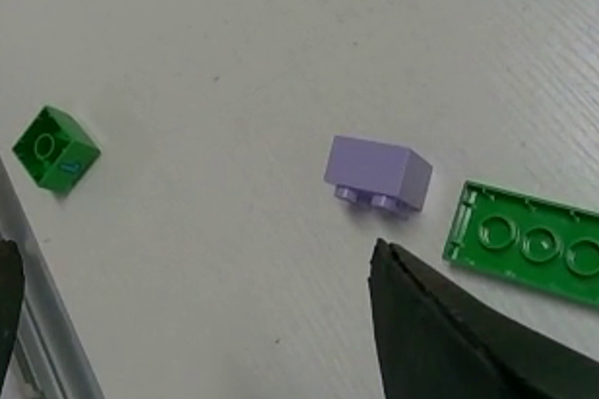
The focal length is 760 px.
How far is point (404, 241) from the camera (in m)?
0.308
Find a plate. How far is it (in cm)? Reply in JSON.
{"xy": [545, 245], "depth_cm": 27.4}
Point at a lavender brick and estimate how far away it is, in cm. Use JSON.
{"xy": [377, 171], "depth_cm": 28.8}
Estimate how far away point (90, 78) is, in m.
0.416
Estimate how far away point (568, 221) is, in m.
0.272
